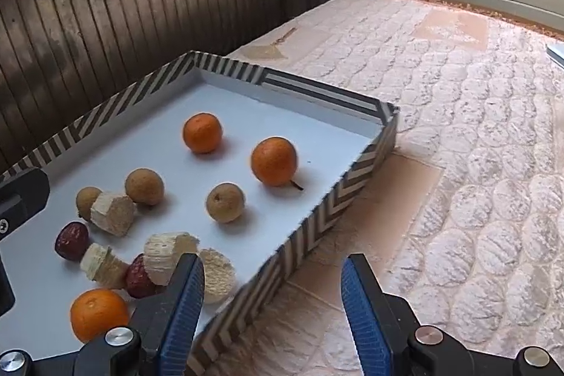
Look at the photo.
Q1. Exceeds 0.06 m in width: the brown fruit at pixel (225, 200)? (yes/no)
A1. no

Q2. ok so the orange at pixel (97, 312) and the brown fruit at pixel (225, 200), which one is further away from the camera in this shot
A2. brown fruit

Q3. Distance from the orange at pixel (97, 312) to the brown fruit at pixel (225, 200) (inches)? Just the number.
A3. 3.9

